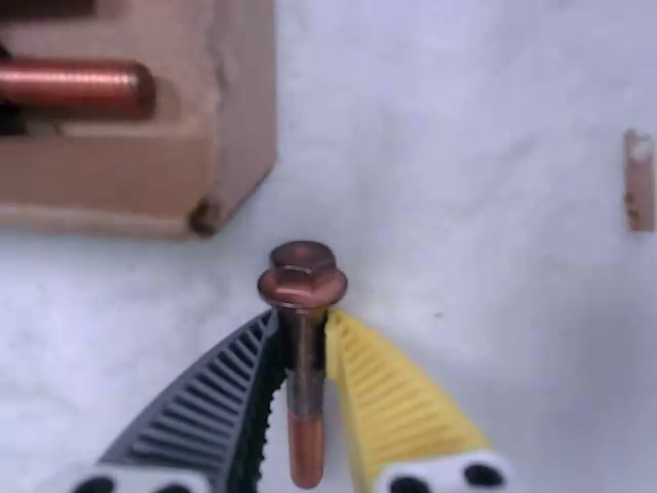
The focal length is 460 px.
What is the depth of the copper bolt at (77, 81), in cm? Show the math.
Physical size: about 1.2 cm
Opposite edges: (75, 110), (79, 60)
Size in pixels = sqrt((79 - 75)^2 + (110 - 60)^2) = 50 px
Depth = focal length * physical size / size in pixels = 460 * 1.2 / 50 = 11.0 cm
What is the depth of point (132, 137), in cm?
12.0
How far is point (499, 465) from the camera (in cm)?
7.6
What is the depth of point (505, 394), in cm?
13.7
